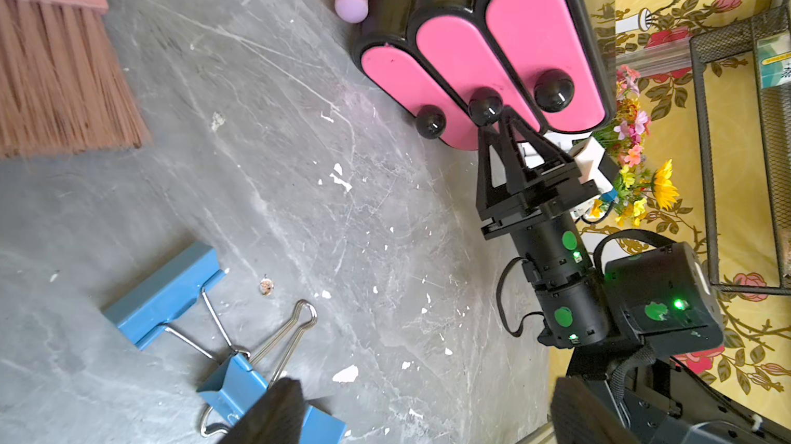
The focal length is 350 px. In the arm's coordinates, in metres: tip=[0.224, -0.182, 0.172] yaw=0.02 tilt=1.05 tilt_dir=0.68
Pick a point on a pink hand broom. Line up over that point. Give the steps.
Pink hand broom: pixel (23, 79)
Spot straight below the gripper: (182, 319)
Gap right in the picture ≈ -0.065 m
Gap up in the picture ≈ 0.102 m
Picture right, in the arm's axes = (cos(yaw), sin(yaw)) = (cos(0.02), sin(0.02)) = (1.000, 0.020)
Picture up, in the arm's axes = (-sin(yaw), cos(yaw)) = (-0.020, 1.000)
Move = gap right × picture right + gap up × picture up = -0.065 × (1.000, 0.020) + 0.102 × (-0.020, 1.000) = (-0.067, 0.101) m
Goal = tip + move = (0.224, -0.182) + (-0.067, 0.101) = (0.157, -0.081) m
Length of the move = √((-0.067)² + 0.101²) = 0.121 m
Lined up to begin with (within 0.02 m)? 0.121 ≥ 0.02, so no
